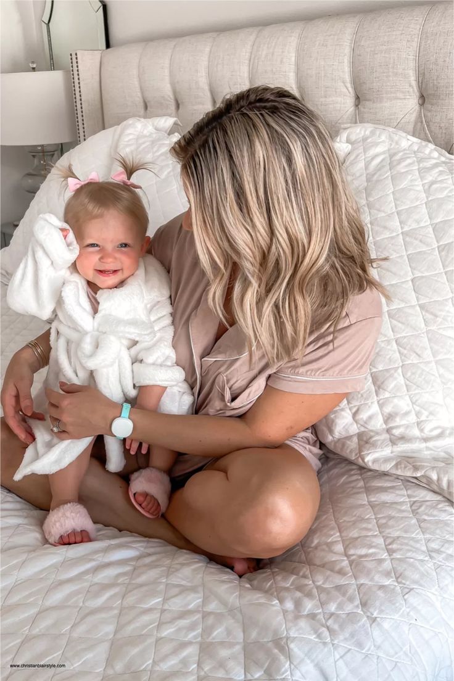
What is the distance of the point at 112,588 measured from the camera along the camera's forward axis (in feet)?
3.26

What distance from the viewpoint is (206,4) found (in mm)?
2160

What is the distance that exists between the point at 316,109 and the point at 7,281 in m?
1.22

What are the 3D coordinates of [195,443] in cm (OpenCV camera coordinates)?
(-6, 21, 121)

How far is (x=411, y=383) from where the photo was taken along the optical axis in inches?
48.2

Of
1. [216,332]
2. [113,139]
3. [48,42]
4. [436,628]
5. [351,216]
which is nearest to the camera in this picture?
[436,628]

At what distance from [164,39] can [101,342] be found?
149cm

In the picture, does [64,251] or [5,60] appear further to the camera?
[5,60]

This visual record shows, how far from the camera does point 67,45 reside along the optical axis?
280cm

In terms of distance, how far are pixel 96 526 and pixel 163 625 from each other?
385 millimetres

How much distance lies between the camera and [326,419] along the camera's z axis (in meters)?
1.31

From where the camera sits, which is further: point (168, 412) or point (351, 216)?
point (168, 412)

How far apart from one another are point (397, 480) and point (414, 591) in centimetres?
29

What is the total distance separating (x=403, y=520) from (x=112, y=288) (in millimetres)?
757

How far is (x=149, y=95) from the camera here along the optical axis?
223 cm

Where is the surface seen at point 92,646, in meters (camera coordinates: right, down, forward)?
(-0.20, 0.45, 0.88)

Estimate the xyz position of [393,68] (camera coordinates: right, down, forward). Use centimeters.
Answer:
(44, -72, 157)

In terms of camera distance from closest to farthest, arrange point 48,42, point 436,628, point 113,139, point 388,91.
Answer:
point 436,628, point 388,91, point 113,139, point 48,42

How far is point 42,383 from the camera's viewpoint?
61.6 inches

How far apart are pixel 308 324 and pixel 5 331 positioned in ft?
3.80

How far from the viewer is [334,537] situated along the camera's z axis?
3.55 ft

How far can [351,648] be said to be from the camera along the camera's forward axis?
2.81 ft

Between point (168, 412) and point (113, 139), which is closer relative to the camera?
point (168, 412)
